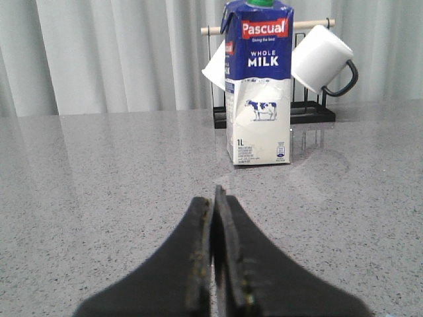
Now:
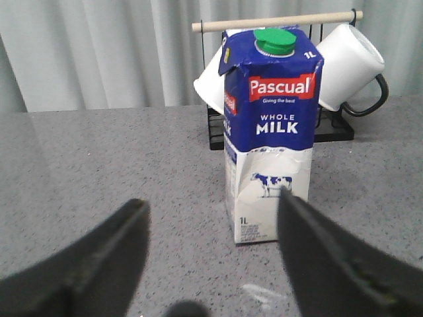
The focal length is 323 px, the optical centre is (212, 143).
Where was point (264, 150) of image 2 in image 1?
[254, 80]
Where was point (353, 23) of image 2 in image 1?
[327, 28]
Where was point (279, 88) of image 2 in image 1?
[263, 29]
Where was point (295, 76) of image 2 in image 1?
[273, 20]
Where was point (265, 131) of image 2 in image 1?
[254, 65]
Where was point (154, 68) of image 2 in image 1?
[169, 79]
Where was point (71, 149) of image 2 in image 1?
[98, 131]
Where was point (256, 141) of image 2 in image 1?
[248, 72]
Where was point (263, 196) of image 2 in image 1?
[254, 119]
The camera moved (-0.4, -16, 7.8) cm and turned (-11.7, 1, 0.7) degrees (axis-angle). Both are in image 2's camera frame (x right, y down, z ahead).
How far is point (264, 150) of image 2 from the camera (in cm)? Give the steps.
Same point in image 1: (254, 80)
Lens distortion: small
Corrected for the turn = (254, 80) rotated by (11.7, -1, -0.7) degrees = (250, 7)
Parallax in y = 7 − 150 = -143 px
Pixels from centre = 7 − 143 = -136 px
Depth = (focal length × move down − pixels from centre × move ahead) ÷ parallax = (323 × (-16) − (-136) × 7.8) ÷ (-143) = (-5168 − (-1060.8)) ÷ (-143) = -4107.2 ÷ (-143) = 28.7 cm
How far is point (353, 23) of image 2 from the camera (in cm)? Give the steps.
Same point in image 1: (327, 28)
Lens distortion: small
Corrected for the turn = (327, 28) rotated by (11.7, -1, -0.7) degrees = (330, -54)
Parallax in y = -54 − 23 = -77 px
Pixels from centre = -54 − 143 = -197 px
Depth = (focal length × move down − pixels from centre × move ahead) ÷ parallax = (323 × (-16) − (-197) × 7.8) ÷ (-77) = (-5168 − (-1536.6)) ÷ (-77) = -3631.4 ÷ (-77) = 47.2 cm
